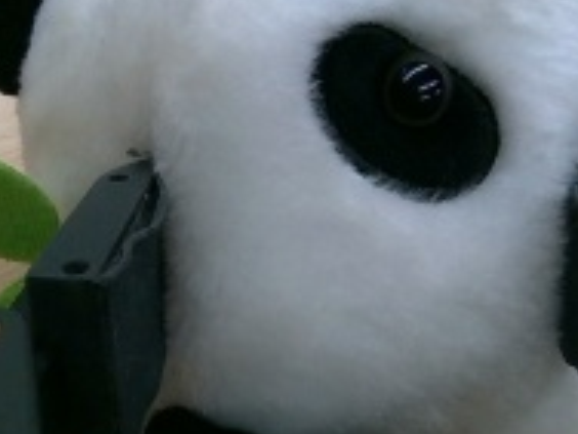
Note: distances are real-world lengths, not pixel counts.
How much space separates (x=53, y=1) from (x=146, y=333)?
68 millimetres

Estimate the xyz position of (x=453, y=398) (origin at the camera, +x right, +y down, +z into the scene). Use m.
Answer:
(0.021, 0.023, 0.084)

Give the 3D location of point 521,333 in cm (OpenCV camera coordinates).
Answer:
(2.9, 1.5, 8.4)

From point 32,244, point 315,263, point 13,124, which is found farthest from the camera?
point 13,124

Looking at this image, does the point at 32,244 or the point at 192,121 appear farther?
the point at 32,244

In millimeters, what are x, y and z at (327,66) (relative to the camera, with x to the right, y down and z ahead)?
(5, -18, 81)

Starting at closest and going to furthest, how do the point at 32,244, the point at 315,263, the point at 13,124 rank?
the point at 315,263
the point at 32,244
the point at 13,124

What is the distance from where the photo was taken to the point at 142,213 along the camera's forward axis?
3.18 inches

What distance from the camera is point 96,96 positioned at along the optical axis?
0.327 feet

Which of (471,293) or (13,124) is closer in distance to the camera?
(471,293)

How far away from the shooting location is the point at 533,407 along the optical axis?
89 mm

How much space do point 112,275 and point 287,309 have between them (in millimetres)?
22

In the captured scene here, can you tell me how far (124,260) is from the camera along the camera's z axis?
0.229ft

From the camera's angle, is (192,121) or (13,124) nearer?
(192,121)

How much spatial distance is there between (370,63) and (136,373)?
46 mm

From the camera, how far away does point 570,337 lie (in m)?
0.083

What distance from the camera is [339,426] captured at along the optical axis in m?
0.083

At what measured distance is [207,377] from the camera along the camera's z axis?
83 millimetres

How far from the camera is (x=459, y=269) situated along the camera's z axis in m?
0.081

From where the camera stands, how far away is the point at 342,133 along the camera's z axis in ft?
0.267

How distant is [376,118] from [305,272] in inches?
0.82

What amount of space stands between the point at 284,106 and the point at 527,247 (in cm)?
3.5

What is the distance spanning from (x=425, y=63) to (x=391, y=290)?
0.093 feet
